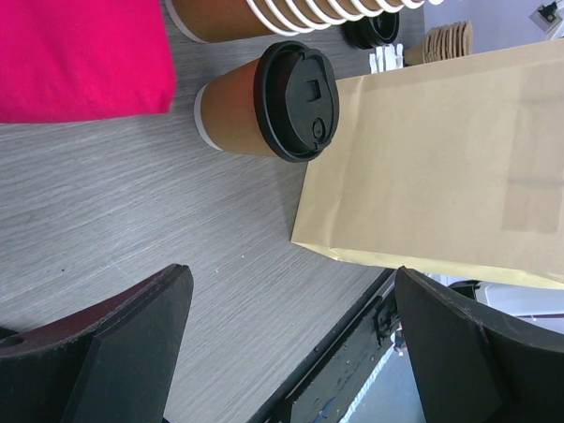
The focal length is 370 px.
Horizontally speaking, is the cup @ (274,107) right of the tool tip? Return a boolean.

False

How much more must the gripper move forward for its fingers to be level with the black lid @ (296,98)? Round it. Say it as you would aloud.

Fifteen centimetres

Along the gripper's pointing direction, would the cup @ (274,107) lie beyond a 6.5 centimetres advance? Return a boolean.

True

